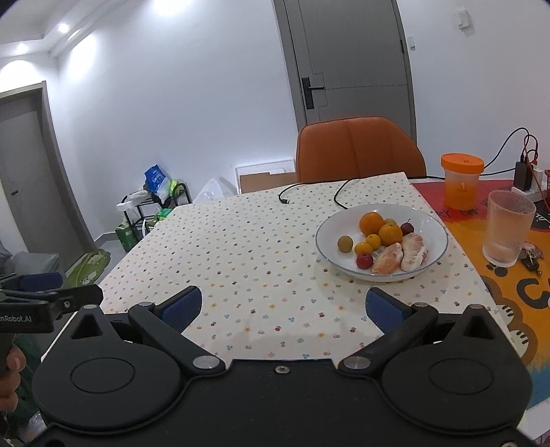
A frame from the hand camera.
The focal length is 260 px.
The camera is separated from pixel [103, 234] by 2.47 m.
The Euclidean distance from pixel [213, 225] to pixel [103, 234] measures 2.69 m.
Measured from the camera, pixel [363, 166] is 0.85 m away.
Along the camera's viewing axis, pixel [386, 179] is 0.66 m out.
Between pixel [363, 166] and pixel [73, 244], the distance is 2.92 m.
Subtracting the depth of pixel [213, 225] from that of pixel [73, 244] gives 1.53 m.
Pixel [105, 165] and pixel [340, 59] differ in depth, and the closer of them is pixel [340, 59].
